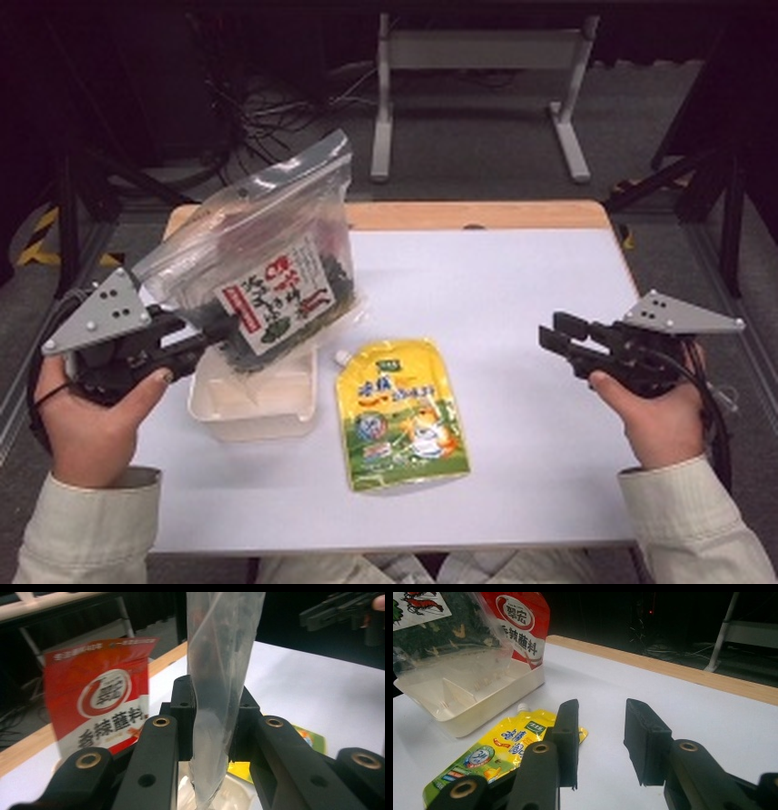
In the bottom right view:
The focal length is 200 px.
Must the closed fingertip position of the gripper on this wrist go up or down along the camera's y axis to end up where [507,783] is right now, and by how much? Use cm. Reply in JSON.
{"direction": "down", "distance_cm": 2.0}

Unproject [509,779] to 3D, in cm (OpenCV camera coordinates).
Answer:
(-2.4, 2.5, 6.4)

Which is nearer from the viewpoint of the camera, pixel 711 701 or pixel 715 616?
pixel 711 701

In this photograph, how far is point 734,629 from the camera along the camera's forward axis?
52.81 inches

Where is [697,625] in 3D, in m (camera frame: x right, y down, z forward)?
(0.927, -0.625, 1.616)

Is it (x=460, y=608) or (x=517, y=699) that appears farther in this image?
(x=517, y=699)

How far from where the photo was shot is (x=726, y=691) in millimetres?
386

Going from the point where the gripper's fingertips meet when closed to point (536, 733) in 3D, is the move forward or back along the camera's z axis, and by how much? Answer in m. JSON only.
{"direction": "forward", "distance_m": 0.193}

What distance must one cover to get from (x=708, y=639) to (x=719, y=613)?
0.708 feet

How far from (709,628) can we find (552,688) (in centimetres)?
178.8

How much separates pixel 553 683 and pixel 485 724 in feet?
0.529

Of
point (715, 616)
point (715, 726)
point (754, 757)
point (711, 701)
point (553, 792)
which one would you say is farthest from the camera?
point (715, 616)

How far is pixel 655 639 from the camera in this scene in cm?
193.9

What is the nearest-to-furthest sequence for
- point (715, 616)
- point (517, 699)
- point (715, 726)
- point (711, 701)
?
point (715, 726)
point (711, 701)
point (517, 699)
point (715, 616)

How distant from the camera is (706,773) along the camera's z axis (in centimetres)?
5.6

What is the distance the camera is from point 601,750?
293mm

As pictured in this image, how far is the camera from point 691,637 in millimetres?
1657

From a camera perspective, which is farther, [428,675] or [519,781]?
[428,675]

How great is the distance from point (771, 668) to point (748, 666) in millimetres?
138

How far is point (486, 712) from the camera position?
13.80 inches

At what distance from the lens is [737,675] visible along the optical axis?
145.4 centimetres

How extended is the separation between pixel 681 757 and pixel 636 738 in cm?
2.4

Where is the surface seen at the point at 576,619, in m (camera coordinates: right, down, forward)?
(-0.066, -0.639, 1.550)

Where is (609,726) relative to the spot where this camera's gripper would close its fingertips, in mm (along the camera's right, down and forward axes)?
(31, 36, 215)

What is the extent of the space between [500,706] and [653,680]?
0.313 metres

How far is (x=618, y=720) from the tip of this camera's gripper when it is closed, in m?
0.231

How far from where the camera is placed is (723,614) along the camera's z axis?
5.407ft
